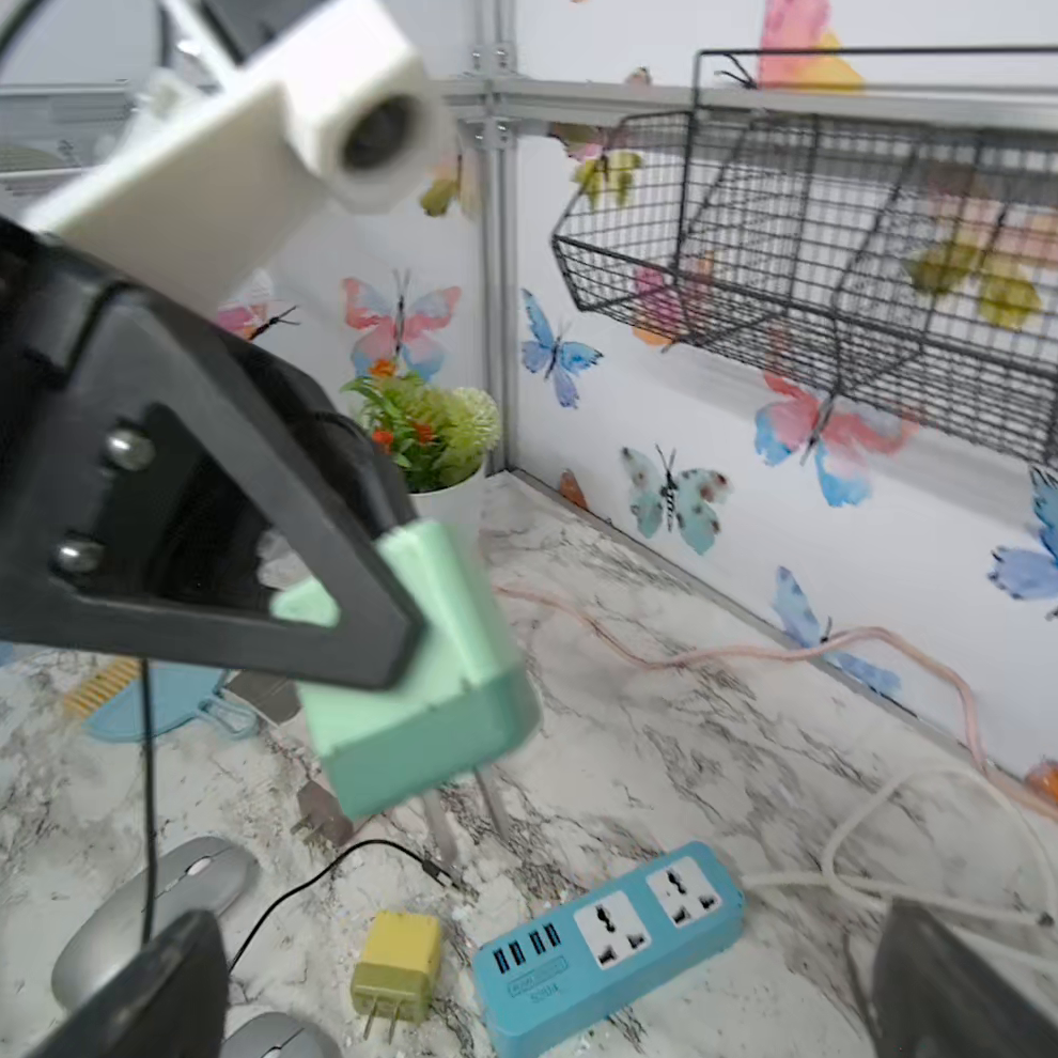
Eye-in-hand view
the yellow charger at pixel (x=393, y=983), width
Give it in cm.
Just about 4.5 centimeters.

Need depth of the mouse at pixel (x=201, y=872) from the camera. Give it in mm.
I'd estimate 440 millimeters.

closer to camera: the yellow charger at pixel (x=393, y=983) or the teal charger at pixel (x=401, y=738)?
The teal charger is nearer.

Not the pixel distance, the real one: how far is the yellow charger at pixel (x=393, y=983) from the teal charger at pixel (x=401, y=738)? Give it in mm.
approx 318 millimeters

